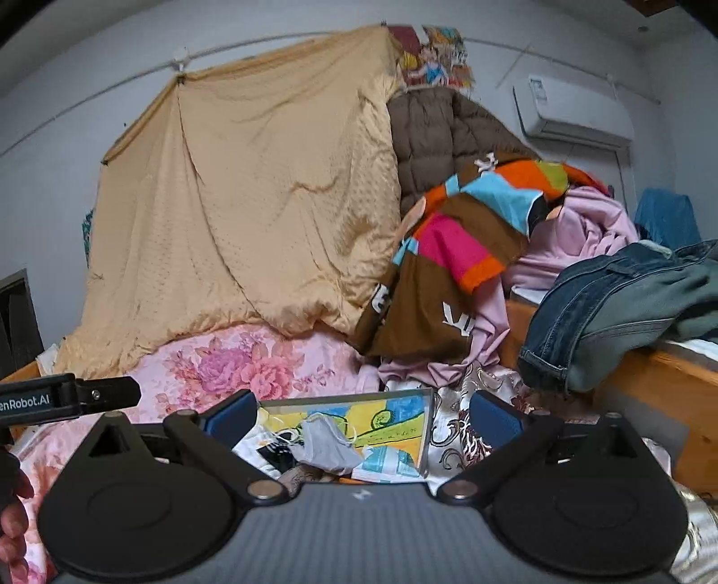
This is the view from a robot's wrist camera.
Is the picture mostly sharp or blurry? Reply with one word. Sharp
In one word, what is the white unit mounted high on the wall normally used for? Cooling
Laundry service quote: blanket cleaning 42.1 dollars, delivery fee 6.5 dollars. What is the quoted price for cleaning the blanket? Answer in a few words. 42.1 dollars
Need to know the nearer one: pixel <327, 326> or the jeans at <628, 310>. The jeans at <628, 310>.
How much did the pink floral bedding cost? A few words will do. Can't tell from the photo.
